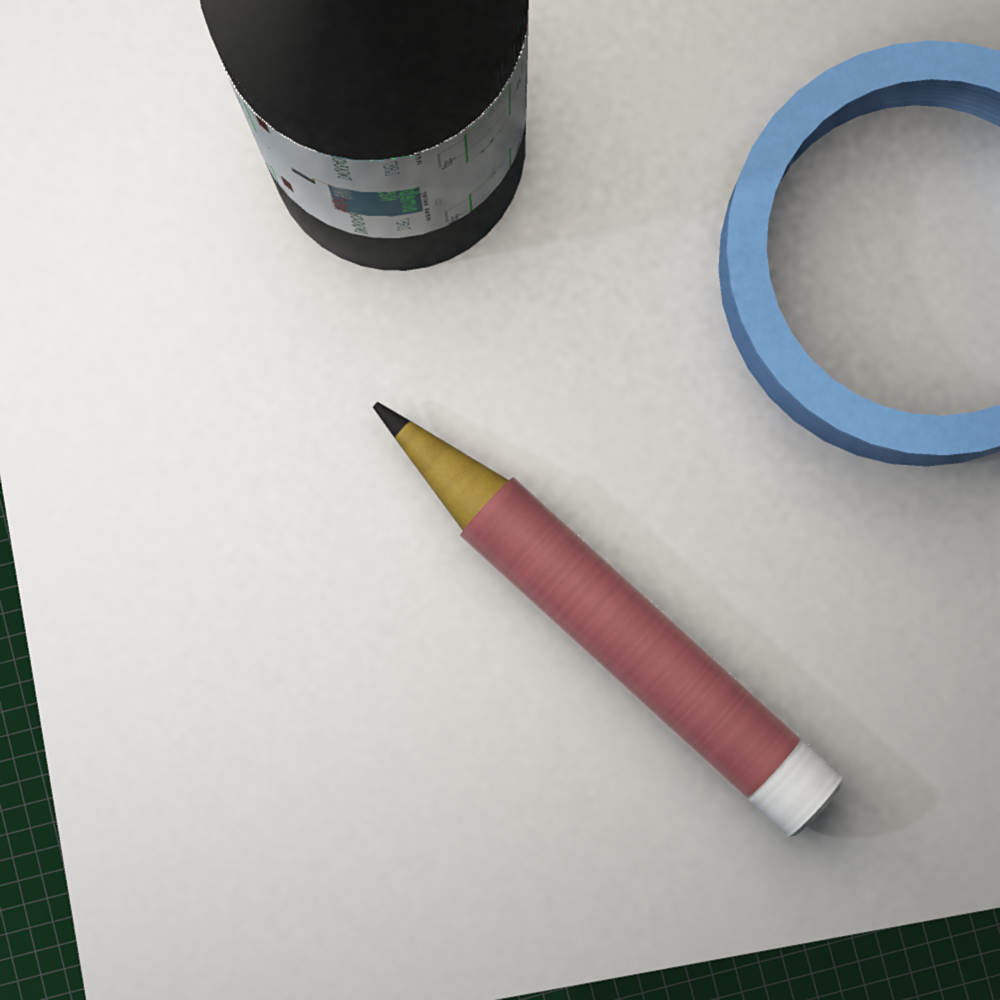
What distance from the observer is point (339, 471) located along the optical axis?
59.2 cm

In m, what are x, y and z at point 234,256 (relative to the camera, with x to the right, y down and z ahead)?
(-0.062, -0.057, 0.596)

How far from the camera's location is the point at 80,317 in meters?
0.595

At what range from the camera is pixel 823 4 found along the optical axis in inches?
23.66

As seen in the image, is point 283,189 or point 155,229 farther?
point 155,229

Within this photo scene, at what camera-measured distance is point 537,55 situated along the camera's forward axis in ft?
1.970

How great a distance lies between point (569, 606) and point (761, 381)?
0.229ft

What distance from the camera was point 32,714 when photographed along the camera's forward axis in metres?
1.849

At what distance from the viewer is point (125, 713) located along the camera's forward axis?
0.587m

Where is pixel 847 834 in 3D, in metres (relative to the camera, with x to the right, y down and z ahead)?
(0.079, 0.076, 0.583)

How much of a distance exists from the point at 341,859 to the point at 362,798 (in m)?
0.015

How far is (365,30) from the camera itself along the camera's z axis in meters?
0.431

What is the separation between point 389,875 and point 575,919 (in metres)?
0.043

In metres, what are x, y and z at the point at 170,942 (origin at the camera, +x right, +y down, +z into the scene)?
(-0.075, 0.100, 0.582)

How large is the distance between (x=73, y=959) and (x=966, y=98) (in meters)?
1.378

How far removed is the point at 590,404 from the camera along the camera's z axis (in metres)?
0.593

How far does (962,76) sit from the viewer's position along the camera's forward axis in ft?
1.886

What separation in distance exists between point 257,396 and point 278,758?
8.4 centimetres

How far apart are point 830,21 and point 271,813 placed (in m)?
0.225
